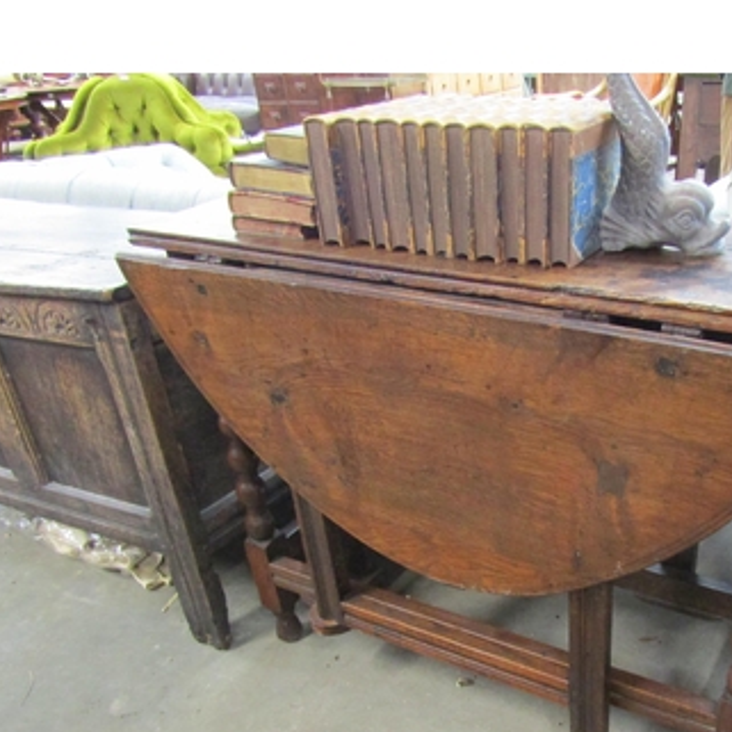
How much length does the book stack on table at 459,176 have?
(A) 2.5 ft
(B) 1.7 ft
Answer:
B
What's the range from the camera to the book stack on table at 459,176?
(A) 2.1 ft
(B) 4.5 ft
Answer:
B
